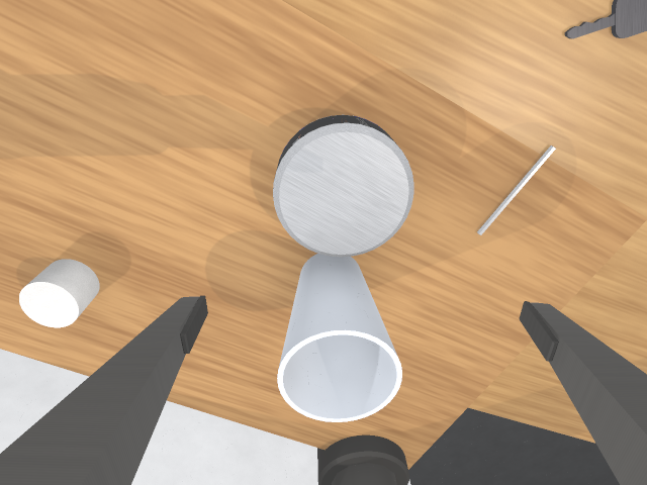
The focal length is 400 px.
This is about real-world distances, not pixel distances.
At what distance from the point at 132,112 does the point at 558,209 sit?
29.2 centimetres

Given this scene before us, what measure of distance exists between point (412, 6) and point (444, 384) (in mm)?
299

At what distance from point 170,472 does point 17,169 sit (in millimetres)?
480

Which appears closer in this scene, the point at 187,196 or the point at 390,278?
the point at 187,196

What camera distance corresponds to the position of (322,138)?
220 millimetres

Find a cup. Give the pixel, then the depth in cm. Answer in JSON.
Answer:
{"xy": [337, 362], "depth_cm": 26.0}

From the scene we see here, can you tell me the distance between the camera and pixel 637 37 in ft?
0.768

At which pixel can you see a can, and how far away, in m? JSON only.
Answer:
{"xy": [343, 186], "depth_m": 0.233}

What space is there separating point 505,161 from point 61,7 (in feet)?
0.917

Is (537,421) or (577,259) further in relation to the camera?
(537,421)

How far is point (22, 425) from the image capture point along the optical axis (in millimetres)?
539

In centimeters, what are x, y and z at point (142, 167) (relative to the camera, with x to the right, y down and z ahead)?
(-11.8, -4.9, 26.0)

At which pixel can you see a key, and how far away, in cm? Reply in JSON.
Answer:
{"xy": [620, 20], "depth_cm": 22.6}

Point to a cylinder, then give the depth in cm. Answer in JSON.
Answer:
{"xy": [60, 293], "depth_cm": 26.6}

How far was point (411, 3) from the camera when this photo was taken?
0.223 metres

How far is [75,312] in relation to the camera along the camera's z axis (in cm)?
27.3

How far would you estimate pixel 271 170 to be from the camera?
26.3 cm

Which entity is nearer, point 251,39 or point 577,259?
point 251,39

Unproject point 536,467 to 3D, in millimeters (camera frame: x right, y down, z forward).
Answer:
(808, 854, 1512)

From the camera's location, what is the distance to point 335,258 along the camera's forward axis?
0.280 m

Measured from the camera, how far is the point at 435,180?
0.270 meters
